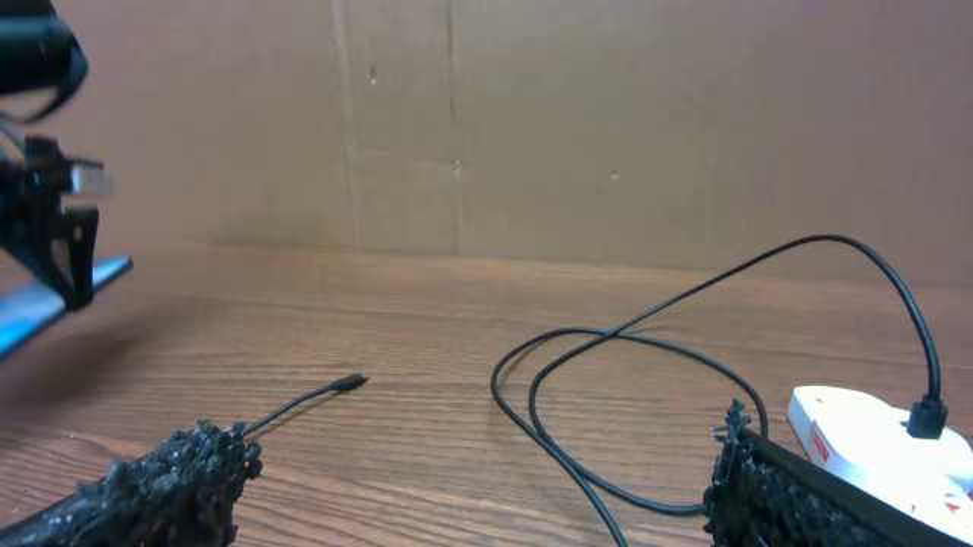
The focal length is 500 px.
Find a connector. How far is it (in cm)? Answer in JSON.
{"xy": [928, 417], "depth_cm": 26.0}
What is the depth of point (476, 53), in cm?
56.5
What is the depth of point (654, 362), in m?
0.434
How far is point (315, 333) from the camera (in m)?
0.493
